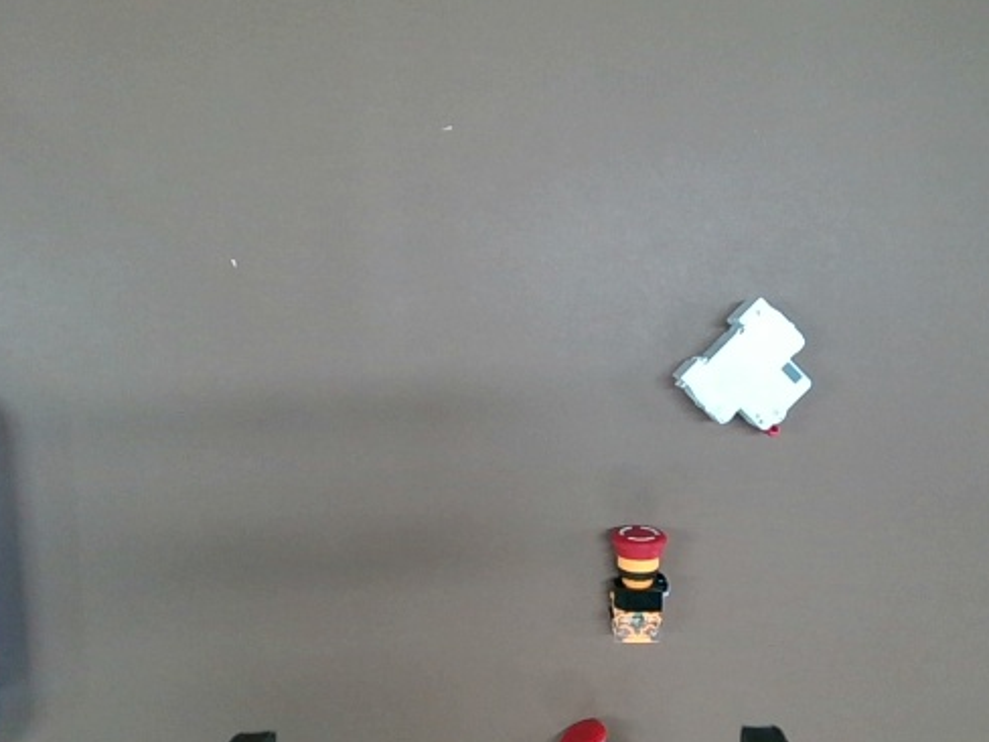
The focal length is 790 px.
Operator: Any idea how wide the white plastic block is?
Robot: ~0.078 metres
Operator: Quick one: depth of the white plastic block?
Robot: ~0.513 metres
